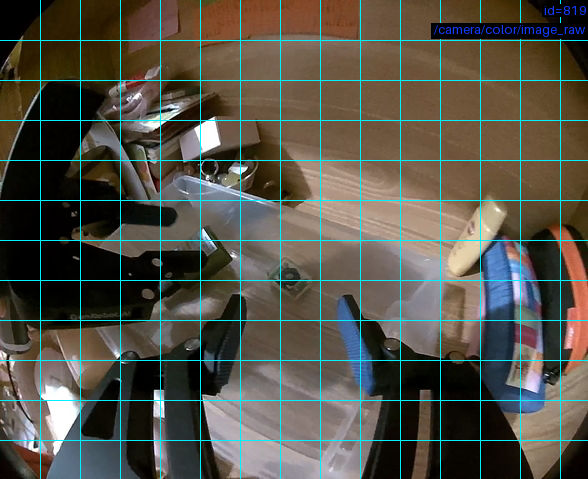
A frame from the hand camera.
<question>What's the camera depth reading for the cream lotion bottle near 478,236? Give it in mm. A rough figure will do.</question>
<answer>roughly 171 millimeters</answer>
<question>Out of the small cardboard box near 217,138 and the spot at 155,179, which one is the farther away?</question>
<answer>the spot at 155,179</answer>
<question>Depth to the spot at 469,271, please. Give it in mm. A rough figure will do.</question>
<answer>roughly 219 millimeters</answer>
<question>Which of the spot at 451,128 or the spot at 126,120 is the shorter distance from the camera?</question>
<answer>the spot at 451,128</answer>
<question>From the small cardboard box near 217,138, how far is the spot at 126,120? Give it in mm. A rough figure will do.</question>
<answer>roughly 142 millimeters</answer>
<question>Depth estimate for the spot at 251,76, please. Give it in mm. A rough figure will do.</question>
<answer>roughly 210 millimeters</answer>
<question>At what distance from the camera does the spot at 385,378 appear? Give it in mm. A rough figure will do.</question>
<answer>roughly 62 millimeters</answer>
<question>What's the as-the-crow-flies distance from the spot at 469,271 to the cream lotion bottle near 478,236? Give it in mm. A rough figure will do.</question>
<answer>roughly 71 millimeters</answer>
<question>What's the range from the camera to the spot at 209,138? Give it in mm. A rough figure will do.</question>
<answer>roughly 212 millimeters</answer>
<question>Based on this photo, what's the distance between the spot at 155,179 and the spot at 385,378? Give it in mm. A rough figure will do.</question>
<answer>roughly 305 millimeters</answer>
